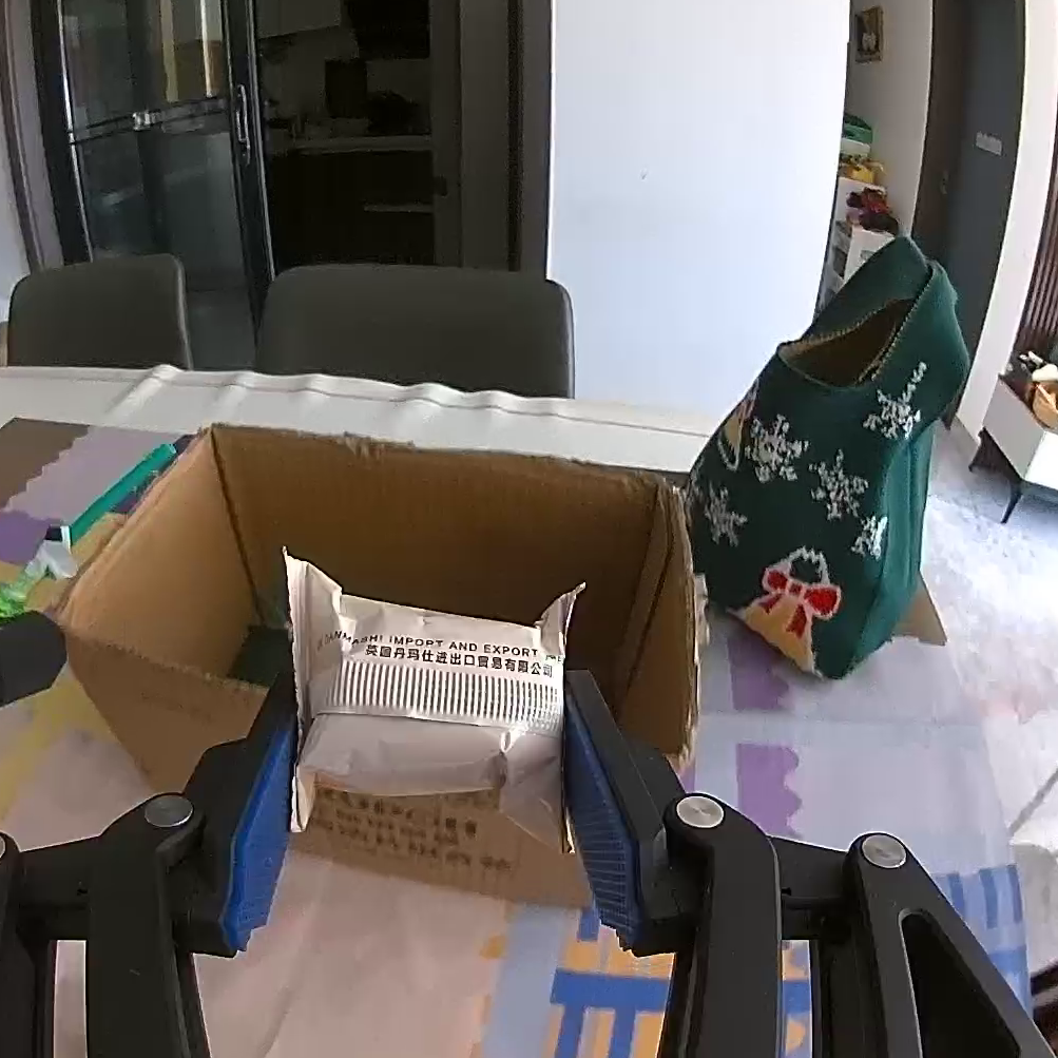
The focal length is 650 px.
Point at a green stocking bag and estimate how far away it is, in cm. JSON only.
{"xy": [806, 493], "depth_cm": 31.8}
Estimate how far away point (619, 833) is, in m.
0.072
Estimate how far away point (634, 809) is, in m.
0.074
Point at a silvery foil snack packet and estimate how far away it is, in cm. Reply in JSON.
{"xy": [414, 701], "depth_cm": 10.0}
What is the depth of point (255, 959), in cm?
24.0
